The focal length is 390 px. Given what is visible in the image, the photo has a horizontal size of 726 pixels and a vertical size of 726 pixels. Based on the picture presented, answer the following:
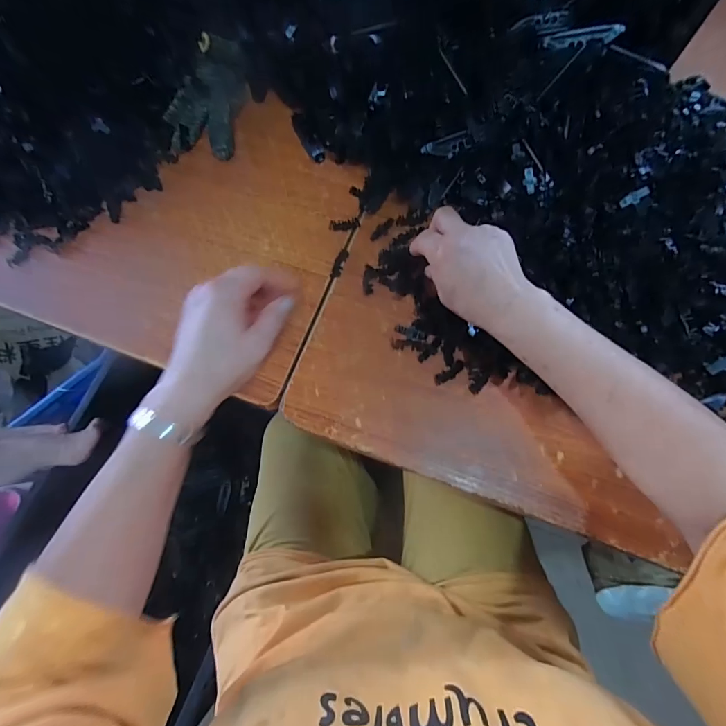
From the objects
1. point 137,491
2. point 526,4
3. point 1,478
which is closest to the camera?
point 137,491

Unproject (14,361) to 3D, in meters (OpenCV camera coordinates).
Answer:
(-0.852, -0.004, 0.957)

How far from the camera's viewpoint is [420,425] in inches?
15.40

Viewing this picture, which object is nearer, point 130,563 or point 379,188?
point 130,563

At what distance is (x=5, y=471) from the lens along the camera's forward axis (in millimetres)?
638

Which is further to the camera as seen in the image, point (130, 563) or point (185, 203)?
point (185, 203)

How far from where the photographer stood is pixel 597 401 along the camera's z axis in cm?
30.2

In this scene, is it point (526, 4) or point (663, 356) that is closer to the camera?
point (663, 356)

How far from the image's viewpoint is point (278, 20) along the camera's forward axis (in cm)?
49.0

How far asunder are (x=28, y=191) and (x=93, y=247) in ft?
0.310

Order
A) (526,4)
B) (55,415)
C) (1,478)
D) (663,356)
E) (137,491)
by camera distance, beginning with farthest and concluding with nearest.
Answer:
(55,415) > (1,478) > (526,4) > (663,356) > (137,491)

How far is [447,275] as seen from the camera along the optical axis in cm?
35.1

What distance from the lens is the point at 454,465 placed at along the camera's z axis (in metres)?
0.379

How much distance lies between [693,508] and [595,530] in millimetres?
112

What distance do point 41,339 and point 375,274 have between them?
38.56 inches

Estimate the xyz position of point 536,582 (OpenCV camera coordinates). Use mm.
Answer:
(187, 236, 422)

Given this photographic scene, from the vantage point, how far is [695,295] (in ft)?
1.197

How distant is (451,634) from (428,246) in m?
0.339

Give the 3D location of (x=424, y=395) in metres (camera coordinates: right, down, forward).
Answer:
(0.062, 0.034, 0.399)

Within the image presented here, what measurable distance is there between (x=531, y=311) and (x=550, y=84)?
280 millimetres

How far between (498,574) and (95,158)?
66.1cm

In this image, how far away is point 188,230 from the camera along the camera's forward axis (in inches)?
18.46

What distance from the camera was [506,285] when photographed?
33.2 centimetres
